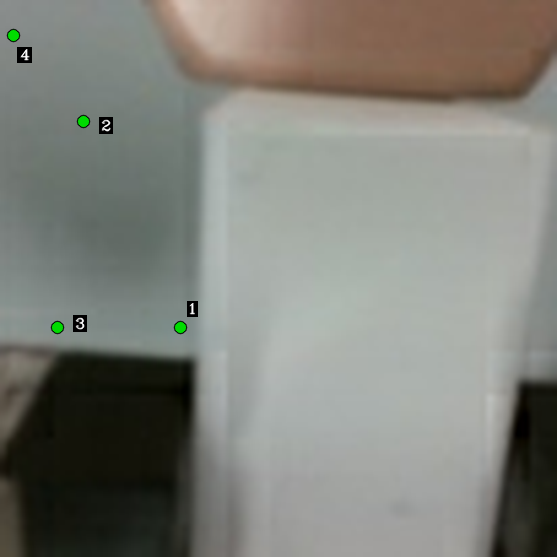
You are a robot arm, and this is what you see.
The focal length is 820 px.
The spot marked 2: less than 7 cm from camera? No.
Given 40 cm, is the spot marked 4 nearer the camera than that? Yes.
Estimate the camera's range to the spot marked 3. 20 cm.
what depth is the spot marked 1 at 19 cm.
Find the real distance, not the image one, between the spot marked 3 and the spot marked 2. 5 cm.
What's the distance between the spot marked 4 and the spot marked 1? 7 cm.
